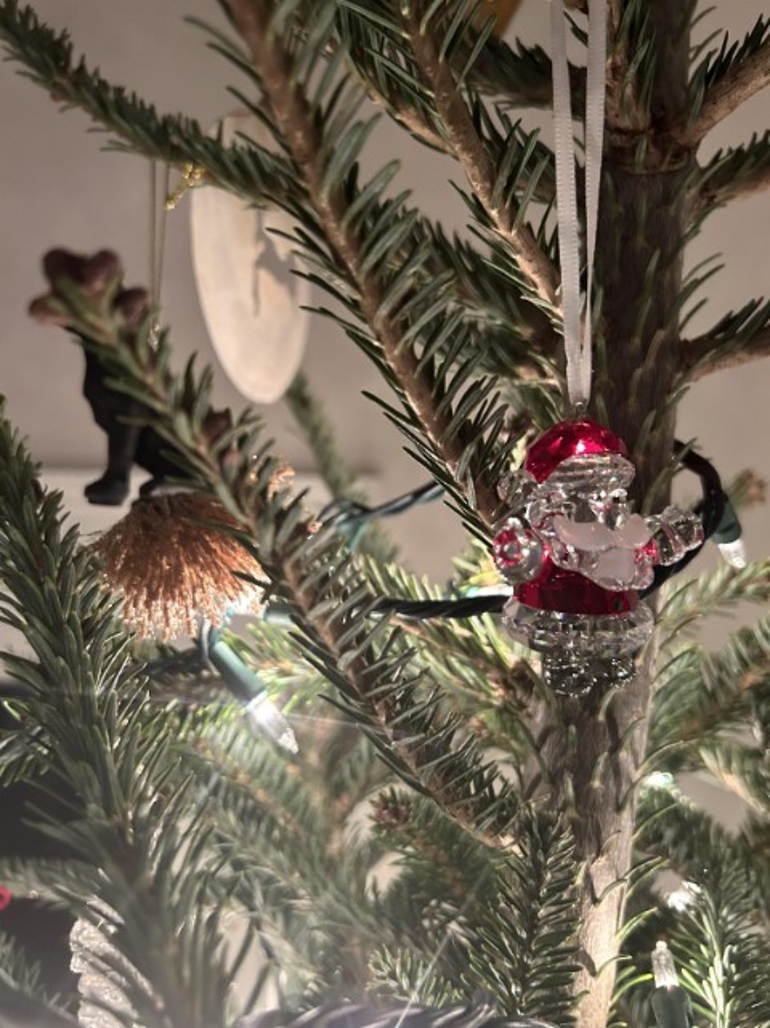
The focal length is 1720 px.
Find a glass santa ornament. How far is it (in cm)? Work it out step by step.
Location: (583, 557)
Endpoints: (576, 422), (586, 692)
Size in the image = sqrt((586 - 576)^2 + (692 - 422)^2) = 270 px
Actual size: about 6.1 cm
Distance from the camera = focal length * actual size / size in the image = 1720 * 6.1 / 270 = 38.9 cm
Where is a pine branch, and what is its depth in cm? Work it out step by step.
Location: (324, 598)
Endpoints: (137, 339), (502, 844)
Size in the image = sqrt((502 - 137)^2 + (844 - 339)^2) = 623 px
Actual size: about 13.0 cm
Distance from the camera = focal length * actual size / size in the image = 1720 * 13.0 / 623 = 35.9 cm
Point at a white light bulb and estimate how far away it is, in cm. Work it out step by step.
Location: (271, 722)
Endpoints: (251, 700), (297, 752)
Size in the image = sqrt((297 - 251)^2 + (752 - 700)^2) = 69 px
Actual size: about 1.5 cm
Distance from the camera = focal length * actual size / size in the image = 1720 * 1.5 / 69 = 37.4 cm
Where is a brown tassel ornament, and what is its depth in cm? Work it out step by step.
Location: (178, 565)
Endpoints: (105, 534), (262, 602)
Size in the image = sqrt((262 - 105)^2 + (602 - 534)^2) = 171 px
Actual size: about 4.2 cm
Distance from the camera = focal length * actual size / size in the image = 1720 * 4.2 / 171 = 42.2 cm
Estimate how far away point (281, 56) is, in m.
0.285
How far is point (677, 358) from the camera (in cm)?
43.9
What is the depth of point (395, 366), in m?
0.359
